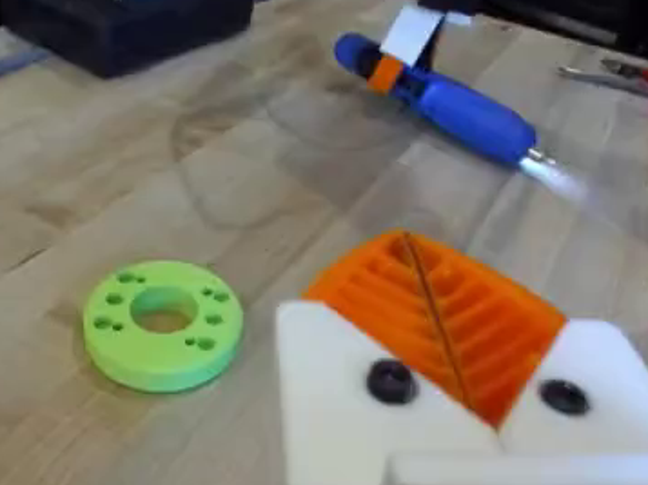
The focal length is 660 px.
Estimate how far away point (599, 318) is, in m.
0.43
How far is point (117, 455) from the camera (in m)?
0.32
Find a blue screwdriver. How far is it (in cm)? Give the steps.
Pixel: (487, 124)
Edge pixels: (334, 51), (548, 158)
Apparent span = sqrt((548 - 334)**2 + (158 - 51)**2) = 239 px
Real span ~ 21.8 cm
Distance from the camera = focal length * real span / apparent span = 660 * 21.8 / 239 = 60.2 cm
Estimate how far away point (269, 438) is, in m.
0.33
